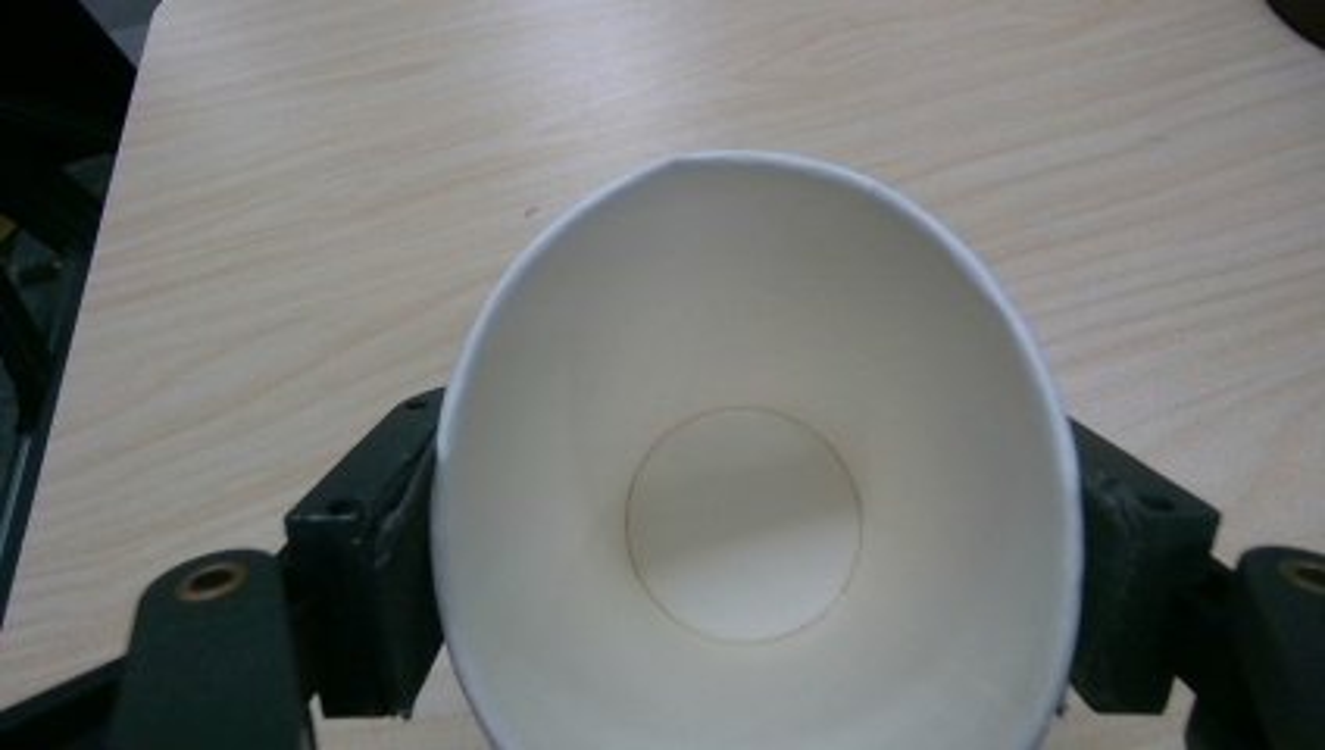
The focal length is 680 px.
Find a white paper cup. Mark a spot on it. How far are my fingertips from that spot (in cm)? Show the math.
Where the fingertips would meet: at (719, 420), depth ≈ 11.4 cm
White paper cup: at (757, 523), depth ≈ 14.1 cm
Forward = object depth - fingertip depth = 14.1 - 11.4 = 2.7 cm
Right of the fingertips ≈ 1.0 cm
Down from the fingertips ≈ 2.3 cm
Total distance = sqrt(forward^2 + right^2 + down^2) = sqrt(2.7^2 + 1.0^2 + 2.3^2) = 3.7 cm
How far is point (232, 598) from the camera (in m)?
0.06
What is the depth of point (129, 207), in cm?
25.1
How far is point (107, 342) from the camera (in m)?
0.22
